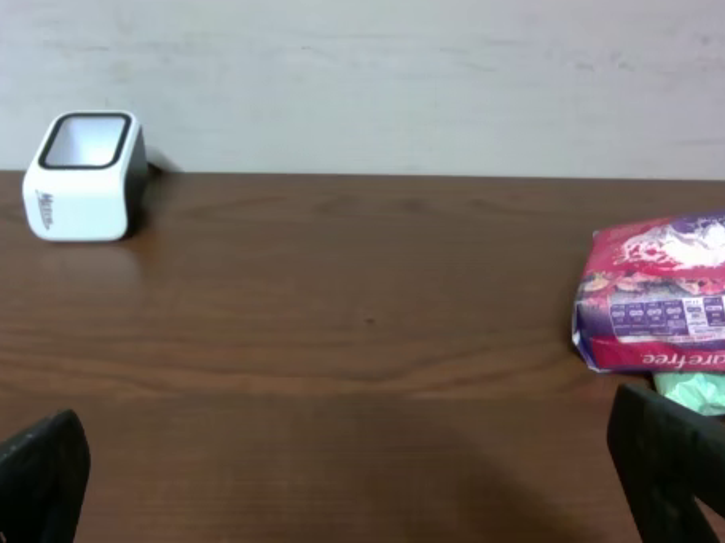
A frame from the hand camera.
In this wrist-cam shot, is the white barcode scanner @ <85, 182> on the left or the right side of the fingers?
left
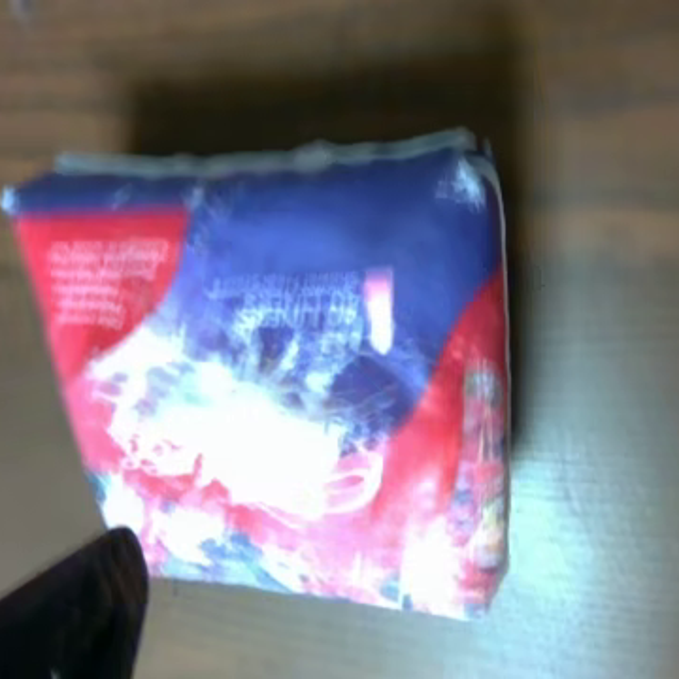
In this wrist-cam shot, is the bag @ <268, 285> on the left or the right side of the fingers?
left
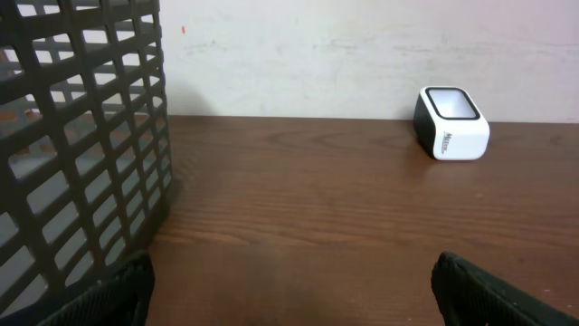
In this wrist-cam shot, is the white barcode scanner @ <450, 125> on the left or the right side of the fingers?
right
